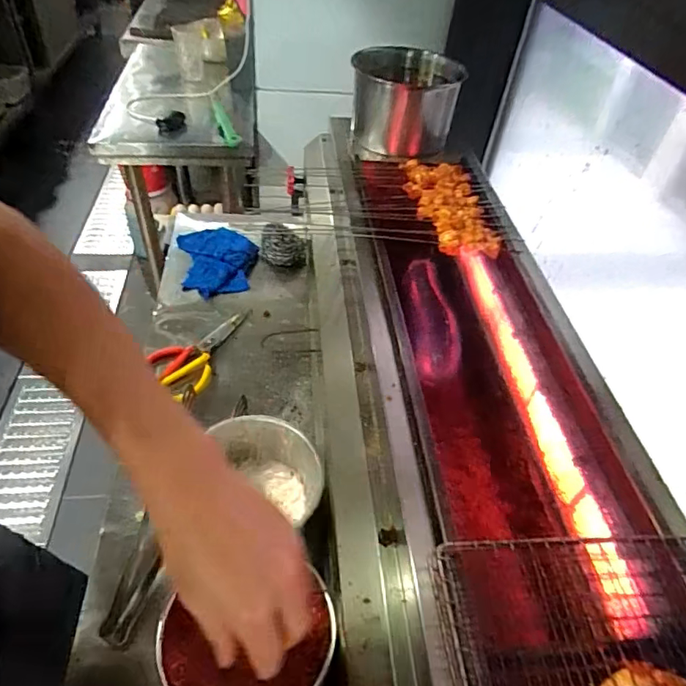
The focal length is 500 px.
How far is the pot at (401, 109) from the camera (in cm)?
90.9
